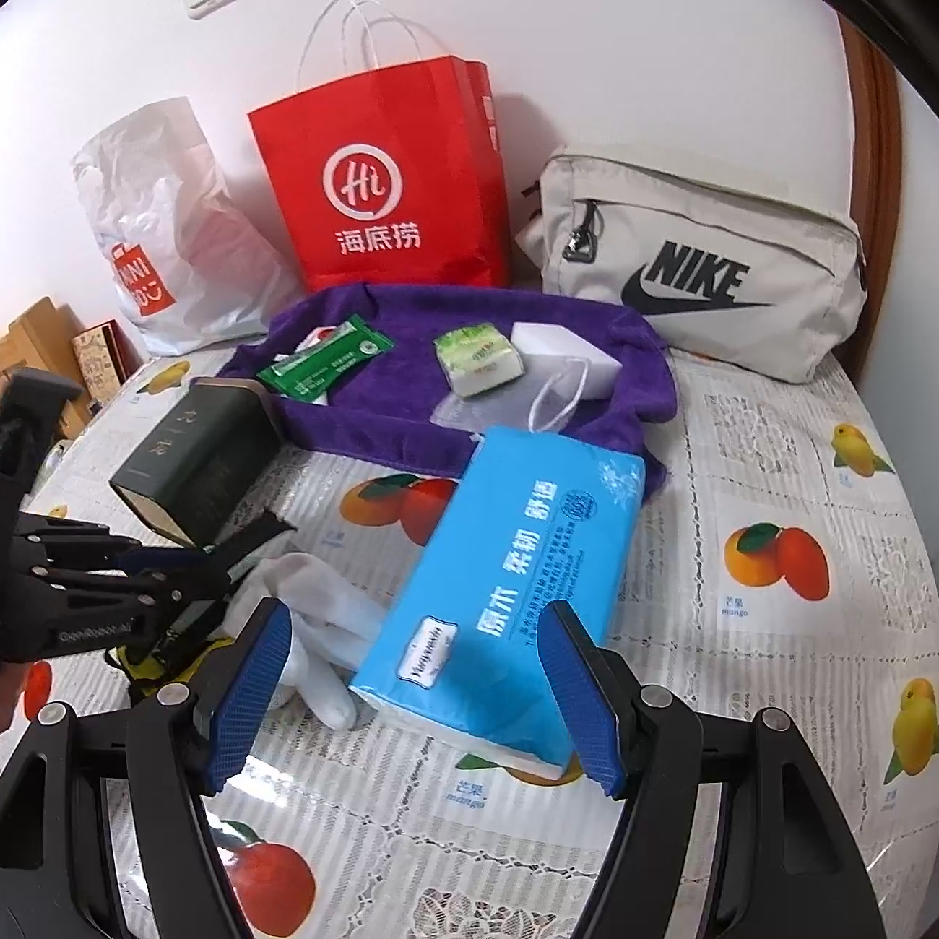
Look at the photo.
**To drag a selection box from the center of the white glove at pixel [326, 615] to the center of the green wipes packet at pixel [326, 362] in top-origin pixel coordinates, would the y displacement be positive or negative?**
negative

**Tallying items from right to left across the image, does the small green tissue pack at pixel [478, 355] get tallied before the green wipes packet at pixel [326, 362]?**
yes

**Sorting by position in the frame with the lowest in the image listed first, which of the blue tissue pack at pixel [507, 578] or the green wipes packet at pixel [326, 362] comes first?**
the blue tissue pack

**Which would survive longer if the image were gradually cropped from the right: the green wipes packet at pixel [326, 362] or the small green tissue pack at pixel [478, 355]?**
the green wipes packet

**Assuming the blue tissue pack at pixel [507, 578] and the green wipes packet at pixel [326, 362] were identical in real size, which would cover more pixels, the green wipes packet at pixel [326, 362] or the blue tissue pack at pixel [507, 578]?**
the blue tissue pack

